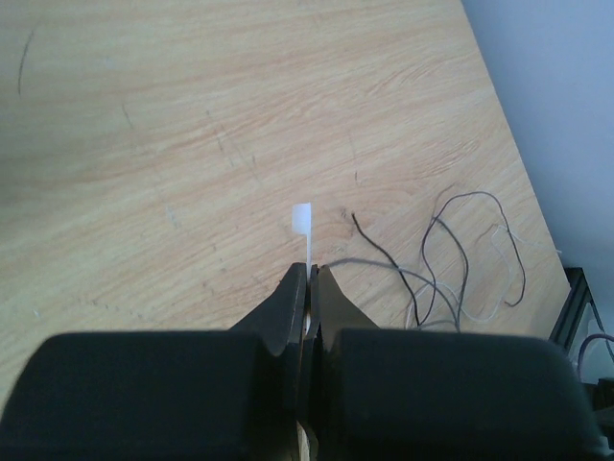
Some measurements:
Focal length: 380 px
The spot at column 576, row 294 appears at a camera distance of 0.696m.
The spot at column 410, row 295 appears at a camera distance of 0.398m.
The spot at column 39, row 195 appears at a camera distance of 0.211m.
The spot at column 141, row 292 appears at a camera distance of 0.236m.
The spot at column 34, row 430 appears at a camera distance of 0.030m.
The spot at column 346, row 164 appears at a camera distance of 0.372m.
